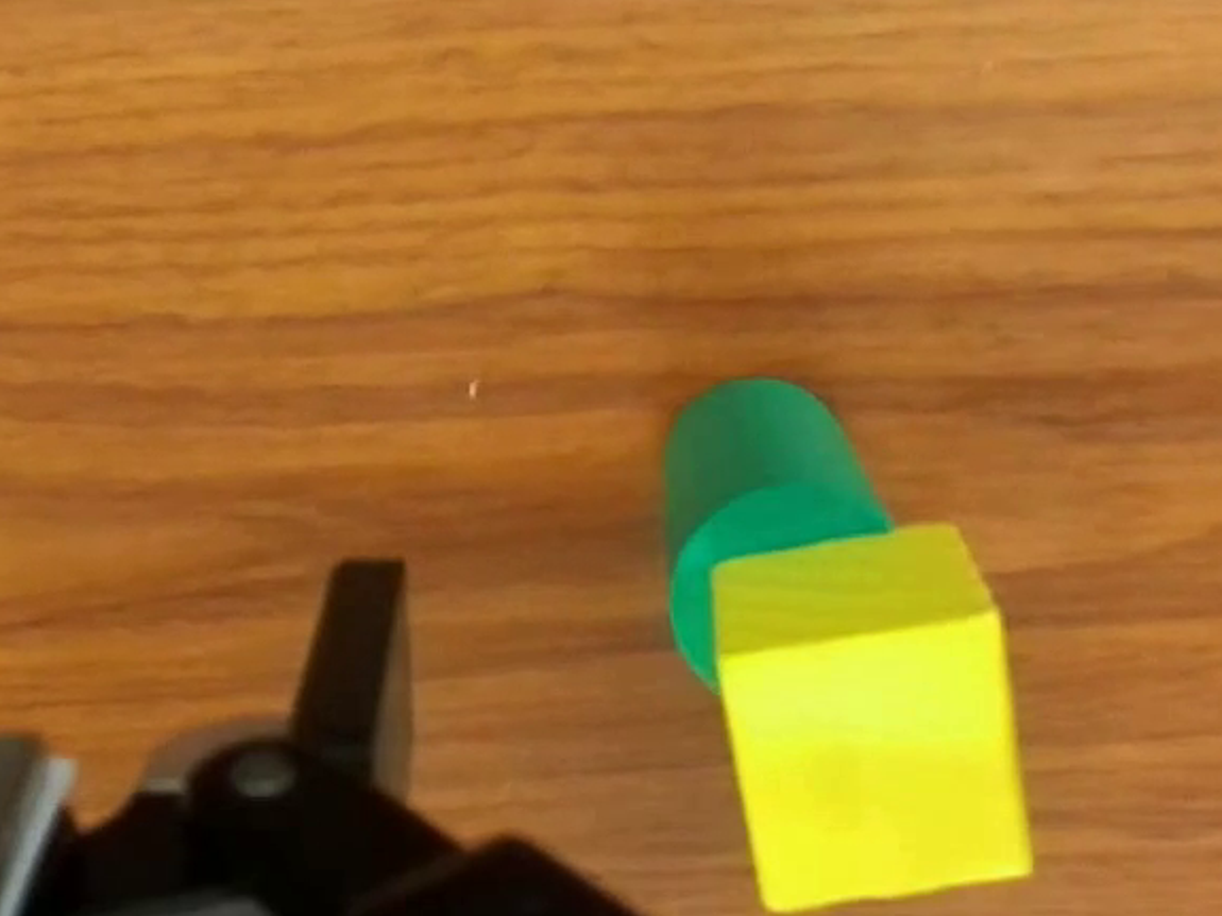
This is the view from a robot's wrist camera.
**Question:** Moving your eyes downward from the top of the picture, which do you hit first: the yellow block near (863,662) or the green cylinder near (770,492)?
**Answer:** The green cylinder

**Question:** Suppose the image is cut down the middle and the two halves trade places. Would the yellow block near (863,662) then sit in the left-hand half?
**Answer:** Yes

